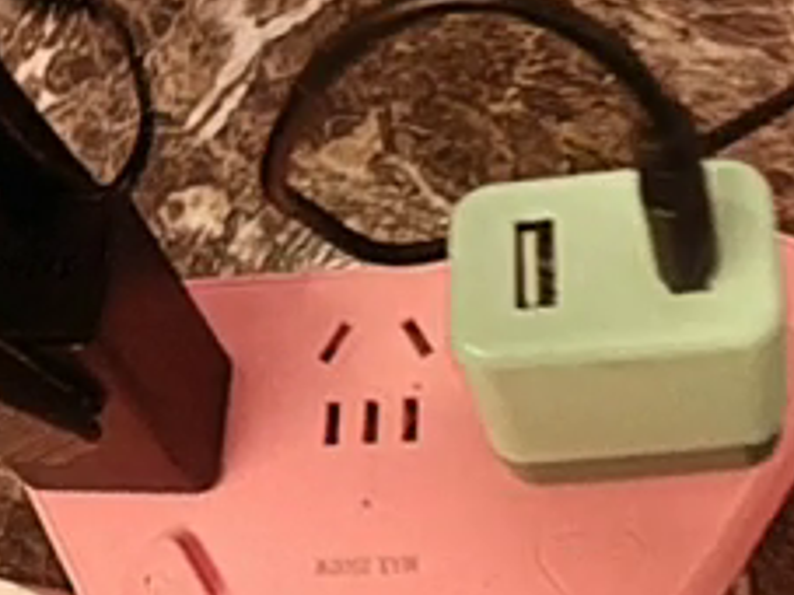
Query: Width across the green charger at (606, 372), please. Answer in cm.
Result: 3.8 cm.
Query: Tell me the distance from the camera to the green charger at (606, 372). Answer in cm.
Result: 13.7 cm.
